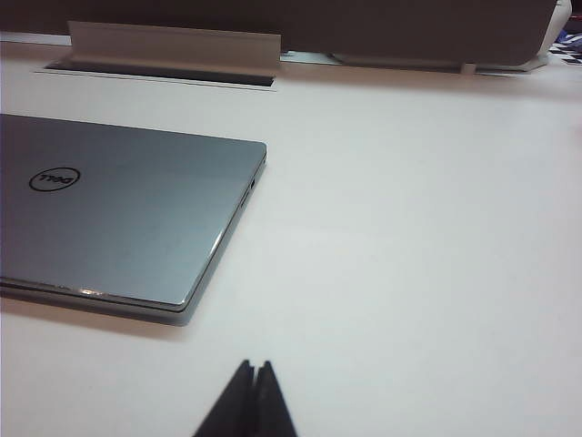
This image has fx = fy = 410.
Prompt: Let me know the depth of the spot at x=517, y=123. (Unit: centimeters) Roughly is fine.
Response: The camera is 56cm from the spot at x=517, y=123.

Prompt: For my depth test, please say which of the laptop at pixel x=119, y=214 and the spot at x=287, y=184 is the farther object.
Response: It's the spot at x=287, y=184.

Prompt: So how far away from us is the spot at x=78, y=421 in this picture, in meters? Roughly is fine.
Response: It's roughly 0.21m from the lens.

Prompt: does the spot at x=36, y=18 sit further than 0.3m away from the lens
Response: yep

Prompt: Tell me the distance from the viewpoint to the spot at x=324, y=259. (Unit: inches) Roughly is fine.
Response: That's 13in.

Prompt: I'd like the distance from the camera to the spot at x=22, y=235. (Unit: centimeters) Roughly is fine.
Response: 30cm or so.

